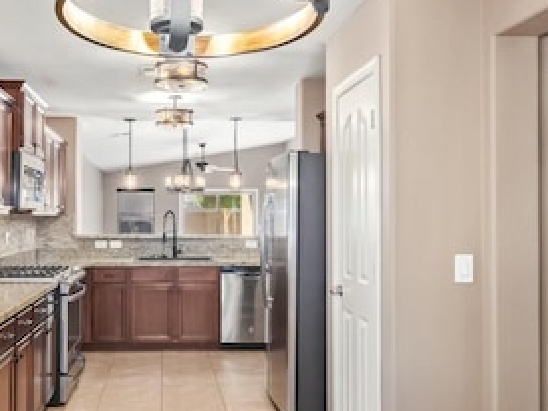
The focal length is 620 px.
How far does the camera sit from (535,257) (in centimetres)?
291

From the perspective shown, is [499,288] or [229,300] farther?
[229,300]

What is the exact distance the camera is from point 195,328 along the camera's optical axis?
20.1ft

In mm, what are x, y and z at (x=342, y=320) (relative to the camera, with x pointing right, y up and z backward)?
(384, -685, -3737)

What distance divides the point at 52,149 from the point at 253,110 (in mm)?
2024

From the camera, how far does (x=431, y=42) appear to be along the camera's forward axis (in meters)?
2.98

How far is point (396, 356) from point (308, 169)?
147 centimetres

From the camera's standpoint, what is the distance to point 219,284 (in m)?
6.17

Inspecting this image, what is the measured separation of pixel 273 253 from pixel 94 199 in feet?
26.4

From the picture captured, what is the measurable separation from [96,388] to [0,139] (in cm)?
210

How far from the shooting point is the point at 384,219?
3066 mm

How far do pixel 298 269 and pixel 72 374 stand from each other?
77.7 inches

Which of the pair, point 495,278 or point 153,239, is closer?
point 495,278

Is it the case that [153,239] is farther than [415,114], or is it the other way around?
[153,239]

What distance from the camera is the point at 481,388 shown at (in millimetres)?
2965

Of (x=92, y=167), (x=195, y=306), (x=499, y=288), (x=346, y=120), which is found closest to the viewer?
(x=499, y=288)

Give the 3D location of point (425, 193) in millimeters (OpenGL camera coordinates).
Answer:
(673, 50, -2972)

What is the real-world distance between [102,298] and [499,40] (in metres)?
4.39

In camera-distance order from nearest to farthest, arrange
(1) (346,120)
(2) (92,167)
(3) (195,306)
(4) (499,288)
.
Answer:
(4) (499,288)
(1) (346,120)
(3) (195,306)
(2) (92,167)

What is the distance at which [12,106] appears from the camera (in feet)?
13.9

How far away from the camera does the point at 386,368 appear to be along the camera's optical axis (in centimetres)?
302

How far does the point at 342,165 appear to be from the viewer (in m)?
3.77

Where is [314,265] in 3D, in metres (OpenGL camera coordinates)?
(0.24, -0.38, -3.99)
